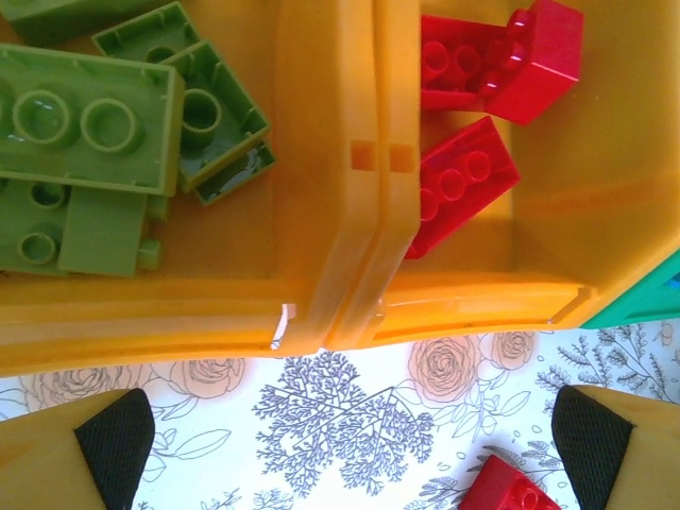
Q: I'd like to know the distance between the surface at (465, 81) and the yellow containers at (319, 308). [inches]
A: ~4.8 in
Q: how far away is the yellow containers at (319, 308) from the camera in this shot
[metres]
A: The yellow containers at (319, 308) sits about 0.122 m away.
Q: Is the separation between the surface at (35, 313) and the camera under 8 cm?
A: No.
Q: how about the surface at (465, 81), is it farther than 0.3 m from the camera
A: No.
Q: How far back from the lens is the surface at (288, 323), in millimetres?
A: I'd estimate 127 mm.
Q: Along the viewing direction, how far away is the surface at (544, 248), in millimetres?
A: About 192 mm from the camera.
